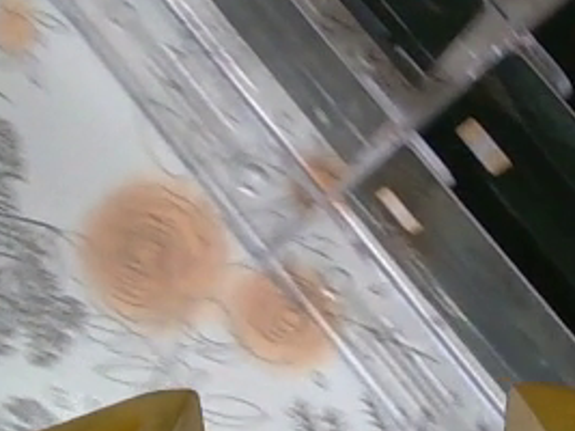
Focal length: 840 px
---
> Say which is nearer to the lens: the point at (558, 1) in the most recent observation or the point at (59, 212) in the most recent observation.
Looks like the point at (558, 1) in the most recent observation.
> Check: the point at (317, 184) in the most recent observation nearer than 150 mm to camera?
no
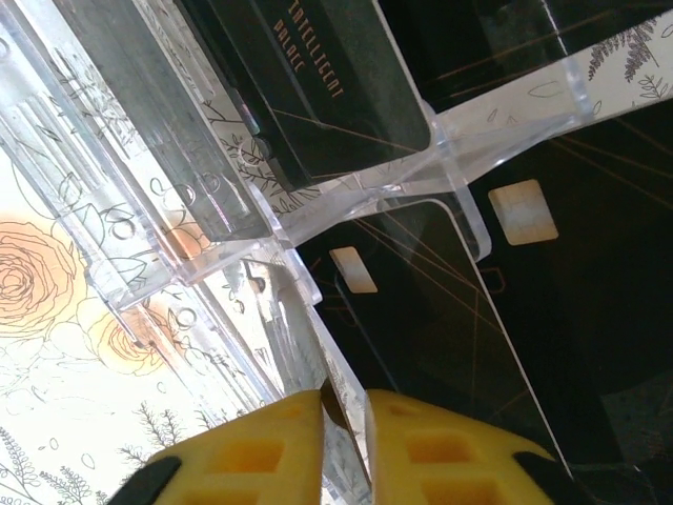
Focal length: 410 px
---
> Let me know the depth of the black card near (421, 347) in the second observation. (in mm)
About 83 mm.
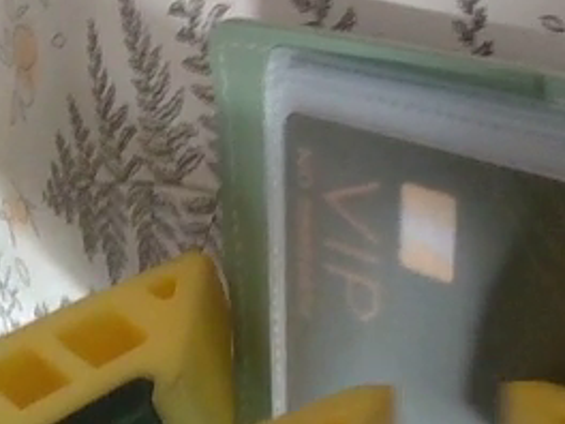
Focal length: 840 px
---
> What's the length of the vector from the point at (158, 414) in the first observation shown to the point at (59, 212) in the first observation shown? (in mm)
My estimate is 173 mm.
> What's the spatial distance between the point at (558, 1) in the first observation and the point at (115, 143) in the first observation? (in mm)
Roughly 145 mm.
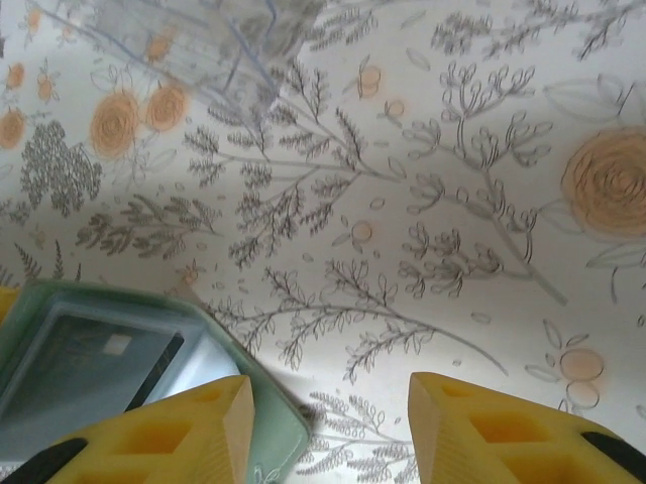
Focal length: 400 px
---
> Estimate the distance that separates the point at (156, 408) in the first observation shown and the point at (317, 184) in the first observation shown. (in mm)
I get 152 mm.
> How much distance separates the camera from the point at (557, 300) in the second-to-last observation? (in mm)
Looks like 91 mm.
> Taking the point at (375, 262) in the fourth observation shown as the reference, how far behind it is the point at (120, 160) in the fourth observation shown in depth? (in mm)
Around 66 mm deeper.
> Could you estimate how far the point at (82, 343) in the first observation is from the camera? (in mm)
Its depth is about 252 mm.
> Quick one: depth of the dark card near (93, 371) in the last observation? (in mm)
Somewhere near 170 mm.
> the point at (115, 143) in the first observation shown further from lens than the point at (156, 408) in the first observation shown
yes
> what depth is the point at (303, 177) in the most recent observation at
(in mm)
The point at (303, 177) in the most recent observation sits about 184 mm away.
